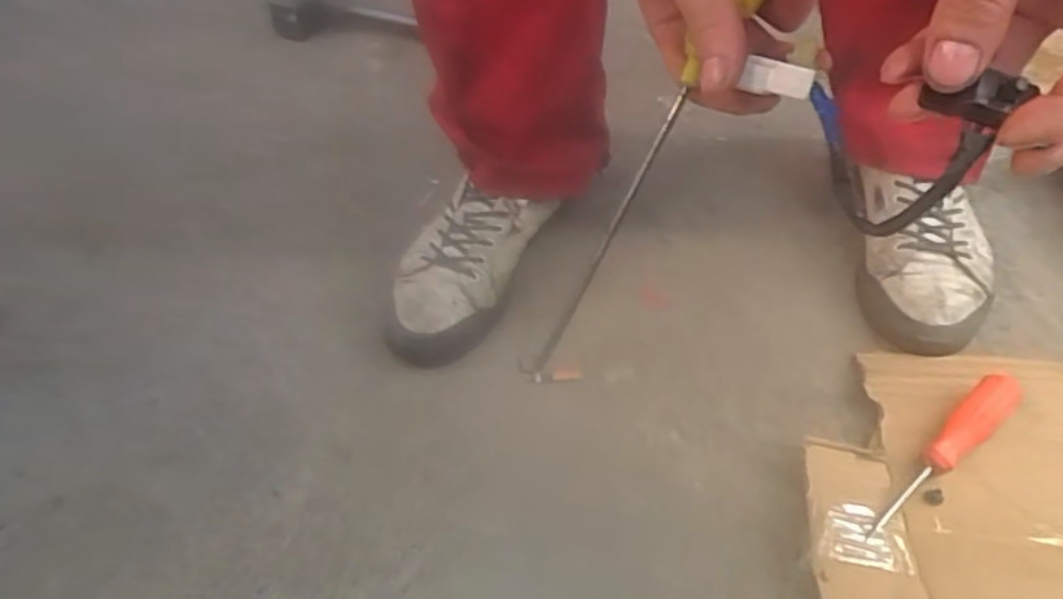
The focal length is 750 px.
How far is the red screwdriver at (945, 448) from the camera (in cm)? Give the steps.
Edges: (1014, 378), (865, 535)
Actual size across the line of sight ≈ 15.4 cm
Size in pixels = sqrt((1014 - 865)^2 + (535 - 378)^2) = 216 px
Depth = focal length * actual size / size in pixels = 750 * 15.4 / 216 = 53.5 cm
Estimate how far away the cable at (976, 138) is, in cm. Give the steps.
Edges: (741, 81), (1034, 96)
Actual size across the line of sight ≈ 12.8 cm
Size in pixels = sqrt((1034 - 741)^2 + (96 - 81)^2) = 293 px
Depth = focal length * actual size / size in pixels = 750 * 12.8 / 293 = 32.8 cm
